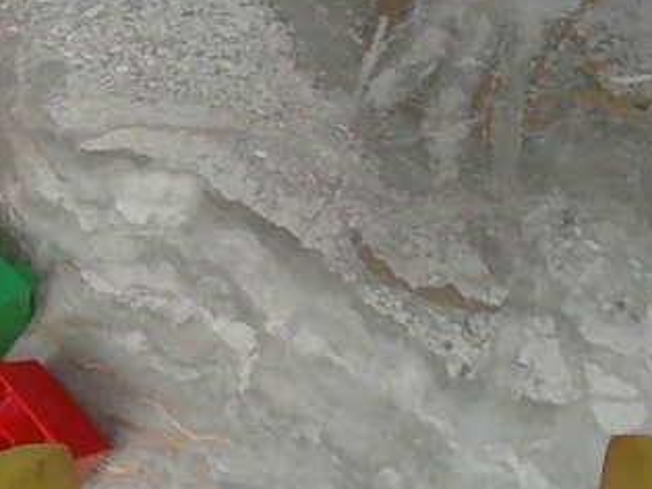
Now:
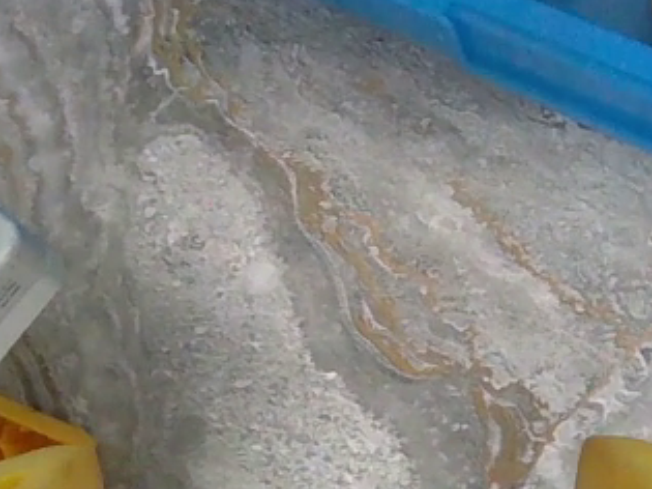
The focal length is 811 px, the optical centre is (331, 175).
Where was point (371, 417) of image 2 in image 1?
out of view
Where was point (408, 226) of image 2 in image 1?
out of view
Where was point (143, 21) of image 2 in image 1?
out of view
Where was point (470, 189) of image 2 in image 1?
out of view
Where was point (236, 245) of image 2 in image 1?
out of view
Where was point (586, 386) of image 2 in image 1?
out of view
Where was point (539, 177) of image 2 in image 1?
out of view
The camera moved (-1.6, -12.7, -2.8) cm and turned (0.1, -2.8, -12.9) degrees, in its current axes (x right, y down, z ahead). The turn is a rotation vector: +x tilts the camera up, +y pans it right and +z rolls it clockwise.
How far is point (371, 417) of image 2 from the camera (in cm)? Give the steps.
Same point in image 1: out of view, so can't triangulate
Depth ≈ 25.1 cm
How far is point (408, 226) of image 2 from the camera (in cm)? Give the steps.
Same point in image 1: out of view, so can't triangulate
Depth ≈ 26.3 cm
